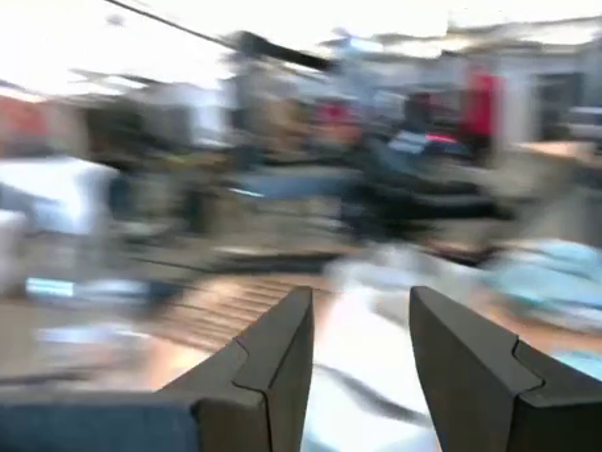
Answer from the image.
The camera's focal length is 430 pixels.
### Can you tell if point (x=194, y=102) is closer to the camera than point (x=405, y=340)? Write 1 for yes and 0 for no.
0

### How far are point (x=481, y=382) and point (x=194, y=9) from each other?
4.356 metres.

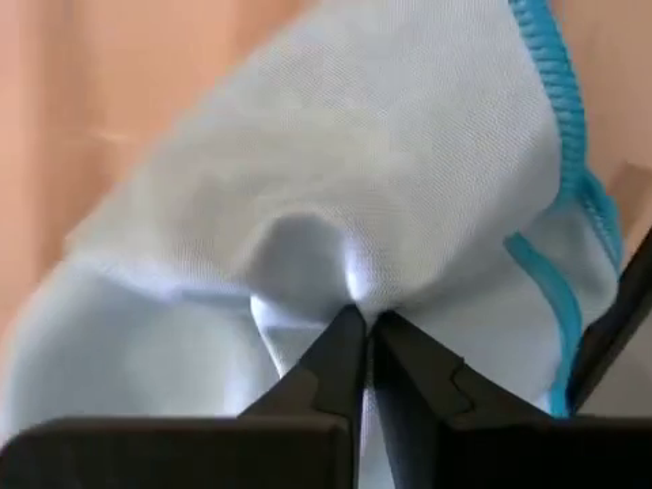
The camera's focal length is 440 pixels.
### Can you tell if point (x=211, y=42) is closer to the camera than point (x=80, y=366)? Write 1 for yes and 0 for no.
1

### How far are point (x=458, y=86) and point (x=242, y=347) from each other?
0.096 metres.

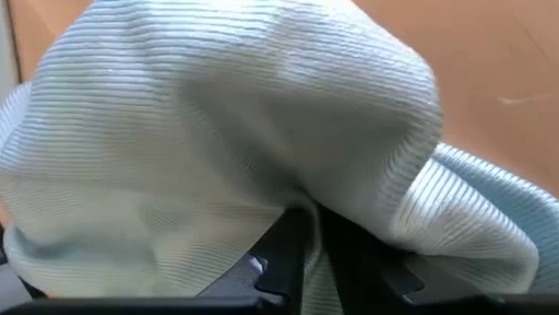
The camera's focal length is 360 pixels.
### How far are point (x=176, y=13) and point (x=476, y=240) from each other?
0.087 metres.

